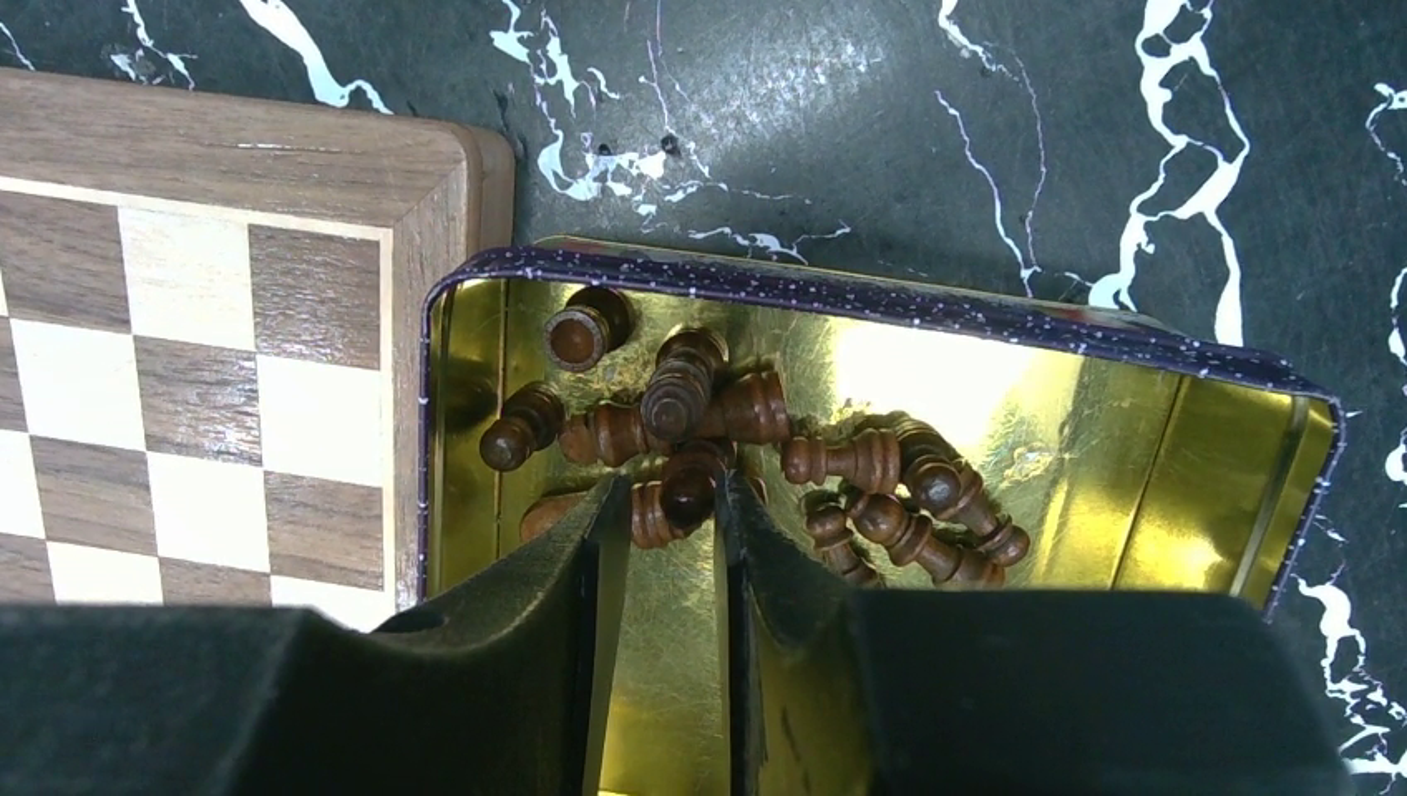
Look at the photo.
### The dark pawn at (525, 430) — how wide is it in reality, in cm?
1.3 cm

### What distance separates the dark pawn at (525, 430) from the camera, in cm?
16.9 cm

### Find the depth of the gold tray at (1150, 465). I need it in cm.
18.3 cm

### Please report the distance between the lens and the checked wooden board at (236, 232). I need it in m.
0.161 m

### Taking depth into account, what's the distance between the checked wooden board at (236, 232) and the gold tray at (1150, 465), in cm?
22.8 cm

